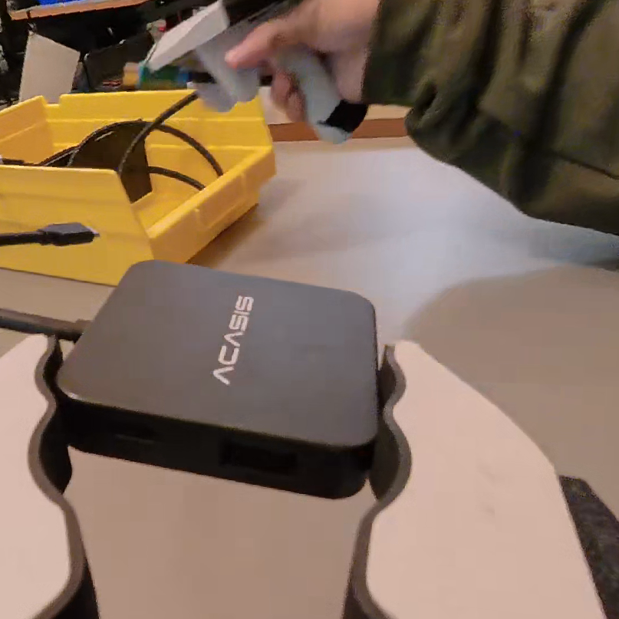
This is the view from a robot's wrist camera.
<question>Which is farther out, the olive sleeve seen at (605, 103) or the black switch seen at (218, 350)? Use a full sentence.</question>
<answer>Of the two, the olive sleeve seen at (605, 103) and the black switch seen at (218, 350), the farther is the olive sleeve.</answer>
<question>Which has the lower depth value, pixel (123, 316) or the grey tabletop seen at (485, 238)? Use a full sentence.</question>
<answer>Checking pixel (123, 316) against the grey tabletop seen at (485, 238), the one with less depth is pixel (123, 316).</answer>
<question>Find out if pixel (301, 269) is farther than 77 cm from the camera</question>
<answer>no</answer>
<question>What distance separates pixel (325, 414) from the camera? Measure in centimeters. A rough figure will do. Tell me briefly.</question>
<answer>From the lens, pixel (325, 414) is about 11 cm away.</answer>
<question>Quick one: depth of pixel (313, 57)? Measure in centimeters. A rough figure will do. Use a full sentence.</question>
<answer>In this image, the depth of pixel (313, 57) is roughly 45 cm.</answer>
